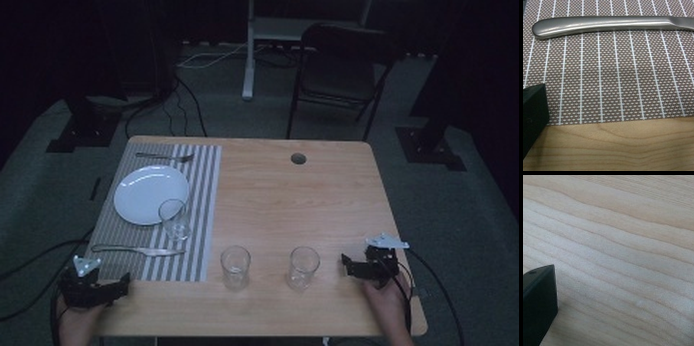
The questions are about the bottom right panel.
[request] Does the gap between the lens and the spot at pixel (604, 292) exceed 20 centimetres? (Y/N)
[reply] N
[request] Does the gap between the lens and the table at (631, 215) exceed 7 centimetres? (Y/N)
[reply] Y
[request] Does the gap between the lens and the spot at pixel (693, 297) exceed 20 centimetres? (Y/N)
[reply] N
[request] Does the gap between the lens and the spot at pixel (668, 309) exceed 4.8 centimetres? (Y/N)
[reply] Y
[request] Does the gap between the lens and the spot at pixel (531, 228) exceed 20 centimetres? (Y/N)
[reply] N
[request] Does the gap between the lens and the spot at pixel (569, 212) exceed 6 centimetres? (Y/N)
[reply] Y
[request] Give me the depth of the spot at pixel (599, 323). No need to be exact. Spell it out.
[reply] ten centimetres
